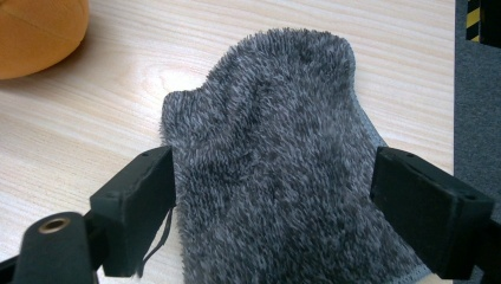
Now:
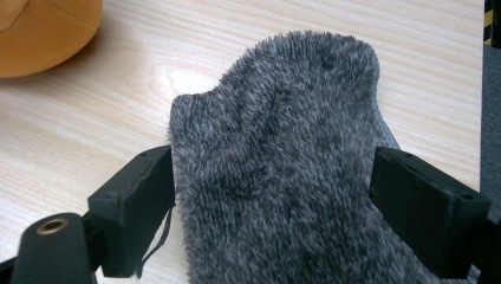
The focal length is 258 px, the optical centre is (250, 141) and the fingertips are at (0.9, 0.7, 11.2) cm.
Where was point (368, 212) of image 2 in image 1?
[347, 192]
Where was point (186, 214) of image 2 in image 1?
[177, 199]
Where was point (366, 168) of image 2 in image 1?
[346, 152]
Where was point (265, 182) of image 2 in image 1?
[251, 168]
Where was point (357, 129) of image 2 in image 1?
[337, 117]
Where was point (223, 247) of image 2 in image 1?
[213, 228]
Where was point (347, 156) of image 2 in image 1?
[325, 140]
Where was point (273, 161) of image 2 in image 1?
[258, 148]
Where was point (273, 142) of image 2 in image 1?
[257, 131]
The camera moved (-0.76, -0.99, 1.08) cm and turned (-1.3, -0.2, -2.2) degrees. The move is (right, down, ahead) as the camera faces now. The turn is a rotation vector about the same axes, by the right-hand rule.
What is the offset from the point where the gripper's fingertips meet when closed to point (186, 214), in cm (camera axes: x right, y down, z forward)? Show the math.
Match in image 1: (177, 199)
Lens distortion: small
With the camera's turn undone = (177, 199) rotated by (1.3, 0.2, 2.2) degrees = (176, 190)
Disparity in y = 190 − 214 = -24 px
Pixels from centre = 190 − 141 = 49 px
Depth = (focal length × move down − pixels from centre × move ahead) ÷ disparity = (258 × (-0.99) − 49 × 1.08) ÷ (-24) = (-255.42 − 52.92) ÷ (-24) = -308.34 ÷ (-24) = 12.8 cm
Right of the camera = (x − centre x) × depth ÷ focal length = (186 − 250) × 12.8 ÷ 258 = -3.2 cm
Down from the camera = (y − centre y) × depth ÷ focal length = (214 − 141) × 12.8 ÷ 258 = 3.6 cm
From the fingertips = (right, down, depth) − fingertips = (-3.2, 3.6, 12.8) − (0.9, 0.7, 11.2) = (-4.1, 2.9, 1.6) cm
Is that point where the fingertips would close? no
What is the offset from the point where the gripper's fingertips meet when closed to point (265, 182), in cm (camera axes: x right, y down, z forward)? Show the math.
Match in image 1: (251, 168)
Lens distortion: small
With the camera's turn undone = (251, 168) rotated by (1.3, 0.2, 2.2) degrees = (251, 162)
Disparity in y = 162 − 182 = -20 px
Pixels from centre = 162 − 141 = 21 px
Depth = (focal length × move down − pixels from centre × move ahead) ÷ disparity = (258 × (-0.99) − 21 × 1.08) ÷ (-20) = (-255.42 − 22.68) ÷ (-20) = -278.1 ÷ (-20) = 13.9 cm
Right of the camera = (x − centre x) × depth ÷ focal length = (265 − 250) × 13.9 ÷ 258 = 0.8 cm
Down from the camera = (y − centre y) × depth ÷ focal length = (182 − 141) × 13.9 ÷ 258 = 2.2 cm
From the fingertips = (right, down, depth) − fingertips = (0.8, 2.2, 13.9) − (0.9, 0.7, 11.2) = (-0.1, 1.5, 2.7) cm
Is that point where the fingertips would close? no
